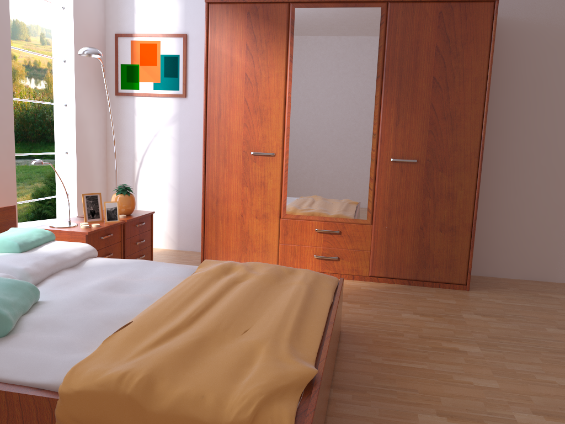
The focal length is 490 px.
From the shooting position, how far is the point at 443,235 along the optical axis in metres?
3.48

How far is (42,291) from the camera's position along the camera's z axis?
2.15 metres

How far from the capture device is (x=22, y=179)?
5459mm

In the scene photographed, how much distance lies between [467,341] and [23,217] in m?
4.92

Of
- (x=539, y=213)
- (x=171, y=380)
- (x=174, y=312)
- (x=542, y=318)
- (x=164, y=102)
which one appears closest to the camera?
(x=171, y=380)

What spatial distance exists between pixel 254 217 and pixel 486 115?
5.85 feet

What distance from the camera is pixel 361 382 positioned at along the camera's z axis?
2.10 m

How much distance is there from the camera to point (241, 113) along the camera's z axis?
11.9ft

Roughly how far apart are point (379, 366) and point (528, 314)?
4.45 feet

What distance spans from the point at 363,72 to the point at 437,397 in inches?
88.2

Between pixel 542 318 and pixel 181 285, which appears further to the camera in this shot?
pixel 542 318

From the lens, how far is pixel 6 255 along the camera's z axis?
2378mm

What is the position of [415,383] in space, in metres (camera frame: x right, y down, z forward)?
(0.57, 0.74, 2.11)

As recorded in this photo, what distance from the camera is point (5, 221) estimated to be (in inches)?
112

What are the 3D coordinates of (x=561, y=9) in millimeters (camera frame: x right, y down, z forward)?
(2031, -1474, 3556)

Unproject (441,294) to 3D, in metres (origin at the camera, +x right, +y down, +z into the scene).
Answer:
(1.10, 0.57, 3.39)

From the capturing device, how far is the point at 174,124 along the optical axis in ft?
13.8

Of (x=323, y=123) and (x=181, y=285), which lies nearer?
(x=181, y=285)

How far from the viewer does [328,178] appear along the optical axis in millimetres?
3570

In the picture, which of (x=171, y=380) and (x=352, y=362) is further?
(x=352, y=362)

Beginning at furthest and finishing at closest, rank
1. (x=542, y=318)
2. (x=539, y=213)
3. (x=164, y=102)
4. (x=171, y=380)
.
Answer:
1. (x=164, y=102)
2. (x=539, y=213)
3. (x=542, y=318)
4. (x=171, y=380)

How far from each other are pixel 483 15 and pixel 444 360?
2.27 m

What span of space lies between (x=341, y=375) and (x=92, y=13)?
3.49 meters
